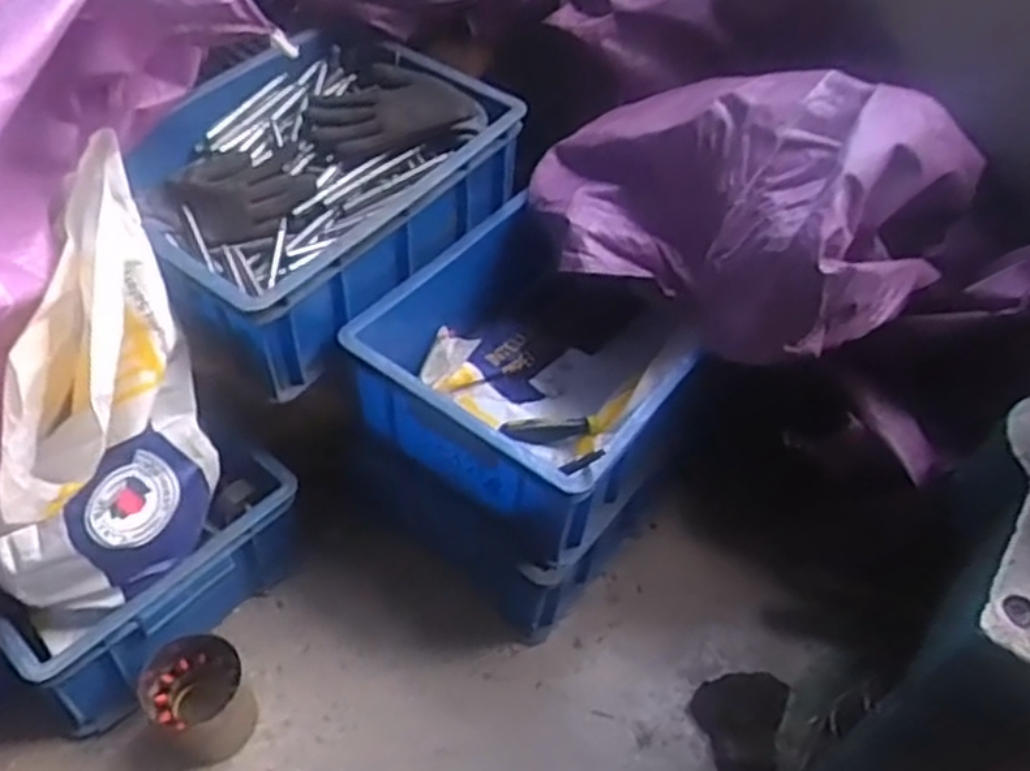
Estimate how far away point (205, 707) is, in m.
0.84
